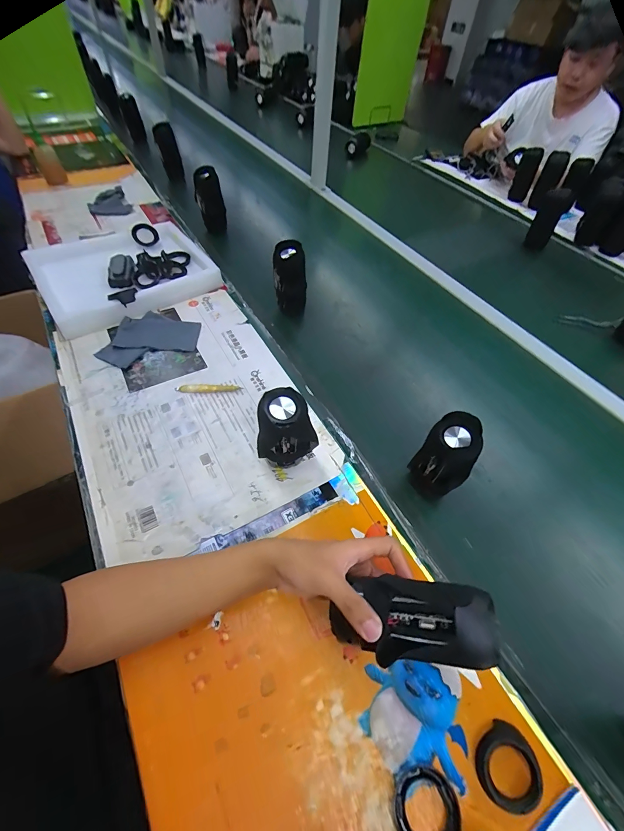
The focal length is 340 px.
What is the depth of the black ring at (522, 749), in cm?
34.1
